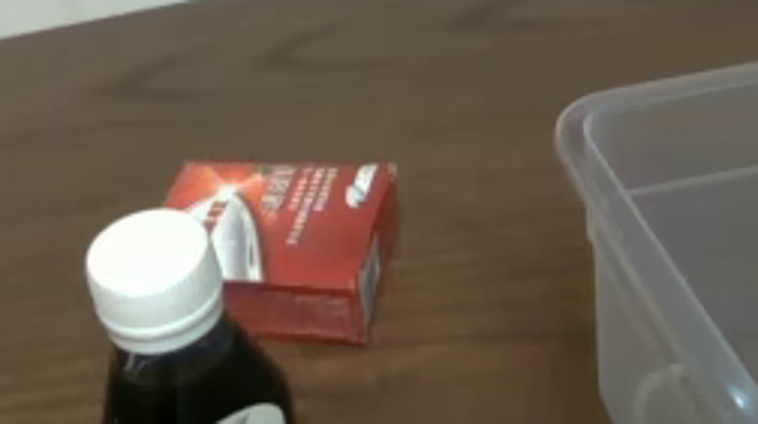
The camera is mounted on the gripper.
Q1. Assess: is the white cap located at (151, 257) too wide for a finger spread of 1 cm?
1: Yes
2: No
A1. 1

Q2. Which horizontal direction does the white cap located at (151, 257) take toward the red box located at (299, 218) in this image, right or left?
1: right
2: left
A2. 1

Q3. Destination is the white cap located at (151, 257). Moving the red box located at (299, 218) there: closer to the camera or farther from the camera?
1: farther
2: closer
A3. 2

